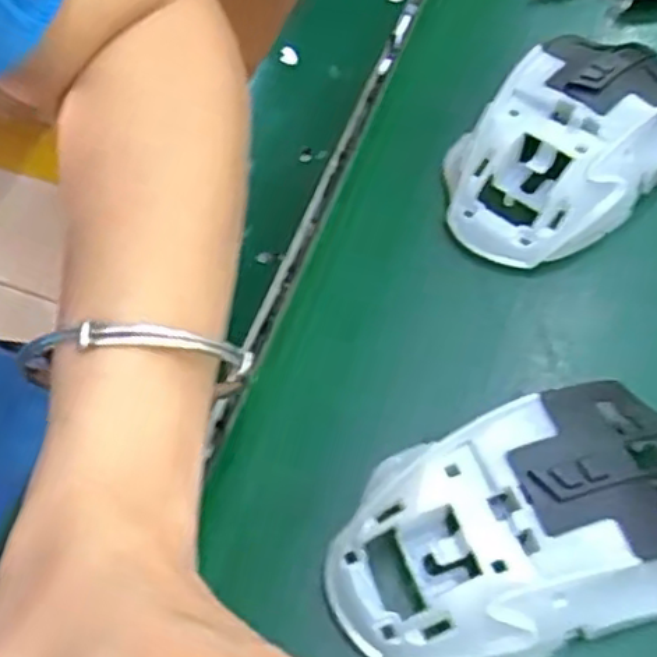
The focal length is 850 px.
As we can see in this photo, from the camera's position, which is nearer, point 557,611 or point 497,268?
point 557,611

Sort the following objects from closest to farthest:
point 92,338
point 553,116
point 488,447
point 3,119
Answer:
point 92,338 < point 488,447 < point 553,116 < point 3,119

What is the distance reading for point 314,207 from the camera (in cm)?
33.7

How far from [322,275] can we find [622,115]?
130 millimetres

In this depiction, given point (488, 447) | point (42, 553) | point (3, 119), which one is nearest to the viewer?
point (42, 553)

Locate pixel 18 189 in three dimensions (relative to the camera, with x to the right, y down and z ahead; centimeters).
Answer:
(-47.6, -21.4, 126.2)

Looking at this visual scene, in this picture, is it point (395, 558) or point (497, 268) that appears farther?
point (497, 268)

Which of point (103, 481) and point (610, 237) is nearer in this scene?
point (103, 481)

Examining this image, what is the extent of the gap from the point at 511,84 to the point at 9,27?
0.596 ft

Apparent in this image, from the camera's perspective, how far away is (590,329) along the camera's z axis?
0.325m

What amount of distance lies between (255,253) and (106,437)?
123mm

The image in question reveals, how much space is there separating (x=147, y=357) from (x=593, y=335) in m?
0.177

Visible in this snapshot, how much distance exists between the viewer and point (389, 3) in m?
0.387

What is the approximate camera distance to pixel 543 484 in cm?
24.2

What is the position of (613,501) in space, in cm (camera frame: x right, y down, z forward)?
(7.8, 4.7, 24.4)

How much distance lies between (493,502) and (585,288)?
0.109 m

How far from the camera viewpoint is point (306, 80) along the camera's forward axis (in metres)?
0.364

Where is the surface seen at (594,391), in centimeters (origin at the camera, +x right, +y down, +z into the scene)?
(8.1, 1.9, 27.0)

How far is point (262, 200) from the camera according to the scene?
33.3 cm

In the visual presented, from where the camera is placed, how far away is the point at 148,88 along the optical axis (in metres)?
0.263

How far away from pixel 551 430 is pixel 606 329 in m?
0.088

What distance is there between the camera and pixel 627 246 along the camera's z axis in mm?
324

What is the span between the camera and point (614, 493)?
24.4 centimetres
